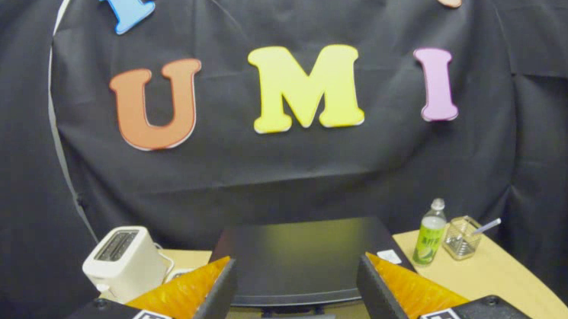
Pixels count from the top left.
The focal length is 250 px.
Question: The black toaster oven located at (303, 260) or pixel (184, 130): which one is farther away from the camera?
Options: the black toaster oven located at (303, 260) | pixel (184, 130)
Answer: pixel (184, 130)

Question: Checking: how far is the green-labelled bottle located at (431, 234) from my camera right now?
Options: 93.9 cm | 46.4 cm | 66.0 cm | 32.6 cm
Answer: 46.4 cm

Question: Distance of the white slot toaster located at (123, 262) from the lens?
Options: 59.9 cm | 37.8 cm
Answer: 37.8 cm

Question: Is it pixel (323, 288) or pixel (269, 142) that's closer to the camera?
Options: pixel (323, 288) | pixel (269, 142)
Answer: pixel (323, 288)

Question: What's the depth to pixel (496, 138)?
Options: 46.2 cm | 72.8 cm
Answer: 72.8 cm

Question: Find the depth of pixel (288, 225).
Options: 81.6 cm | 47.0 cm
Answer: 47.0 cm

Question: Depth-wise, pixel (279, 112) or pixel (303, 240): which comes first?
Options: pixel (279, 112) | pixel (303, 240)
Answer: pixel (303, 240)

